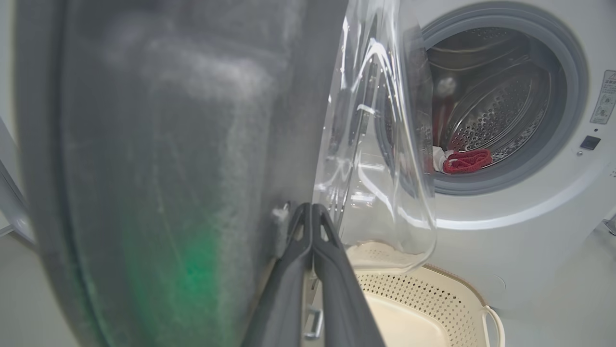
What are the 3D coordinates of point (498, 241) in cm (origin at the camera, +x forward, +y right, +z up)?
(46.8, 38.7, -11.7)

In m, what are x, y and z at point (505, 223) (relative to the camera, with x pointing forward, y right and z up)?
(0.441, 0.377, -0.076)

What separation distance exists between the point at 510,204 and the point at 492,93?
0.362m

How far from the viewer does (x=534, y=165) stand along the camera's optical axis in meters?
0.396

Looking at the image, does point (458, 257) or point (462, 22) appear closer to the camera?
point (462, 22)

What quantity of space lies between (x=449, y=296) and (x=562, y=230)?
0.783 ft

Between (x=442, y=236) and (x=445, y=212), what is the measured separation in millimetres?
63

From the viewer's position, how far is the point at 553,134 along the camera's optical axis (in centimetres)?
38.4

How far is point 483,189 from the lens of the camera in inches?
17.28

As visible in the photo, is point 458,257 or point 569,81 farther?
point 458,257

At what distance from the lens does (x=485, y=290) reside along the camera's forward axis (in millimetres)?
556

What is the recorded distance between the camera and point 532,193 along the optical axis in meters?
0.410

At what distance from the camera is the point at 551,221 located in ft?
1.343

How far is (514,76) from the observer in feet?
1.895

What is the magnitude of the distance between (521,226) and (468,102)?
0.385 meters

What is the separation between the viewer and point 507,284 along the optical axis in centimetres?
52.3

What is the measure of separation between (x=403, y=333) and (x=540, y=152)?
0.430 meters

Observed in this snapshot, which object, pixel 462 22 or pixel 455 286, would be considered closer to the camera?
pixel 462 22

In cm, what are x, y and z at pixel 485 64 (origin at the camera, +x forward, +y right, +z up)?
(59.3, 45.8, 31.0)

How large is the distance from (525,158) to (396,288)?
1.190 ft

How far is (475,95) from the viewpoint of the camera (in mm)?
640
